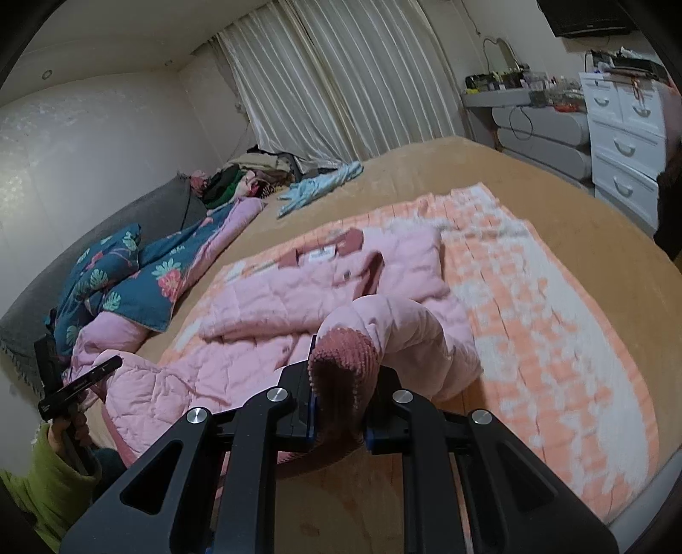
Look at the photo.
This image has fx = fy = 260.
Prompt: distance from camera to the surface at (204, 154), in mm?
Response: approx. 2589 mm

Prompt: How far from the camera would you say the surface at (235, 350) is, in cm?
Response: approx. 46.6 cm

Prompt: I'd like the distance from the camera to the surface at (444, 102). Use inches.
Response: approx. 83.7 in

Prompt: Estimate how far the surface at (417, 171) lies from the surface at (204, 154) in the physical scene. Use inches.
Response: approx. 107.3 in

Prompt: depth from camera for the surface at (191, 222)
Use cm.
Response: approx. 196.1 cm

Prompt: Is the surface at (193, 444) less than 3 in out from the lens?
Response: yes

